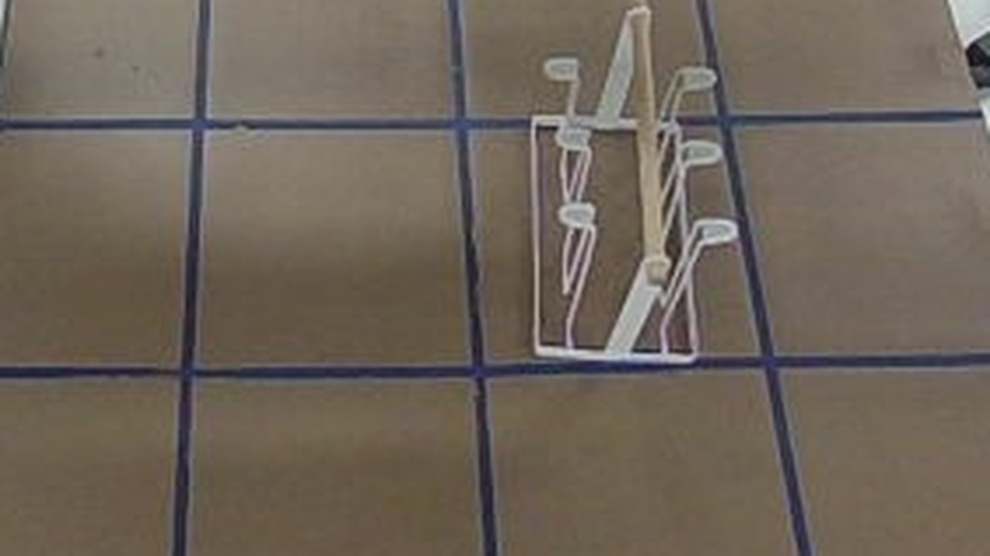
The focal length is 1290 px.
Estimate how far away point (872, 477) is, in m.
1.011
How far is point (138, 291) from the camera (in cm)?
109.6
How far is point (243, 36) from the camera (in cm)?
122.7
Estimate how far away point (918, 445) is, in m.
1.027
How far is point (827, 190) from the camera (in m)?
1.141
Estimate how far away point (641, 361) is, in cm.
106.3
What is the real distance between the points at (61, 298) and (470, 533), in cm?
39.0
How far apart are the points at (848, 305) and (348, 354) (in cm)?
42.3
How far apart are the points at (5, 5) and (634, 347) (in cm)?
66.5
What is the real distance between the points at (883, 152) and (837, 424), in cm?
26.9
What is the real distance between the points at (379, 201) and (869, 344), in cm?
42.5
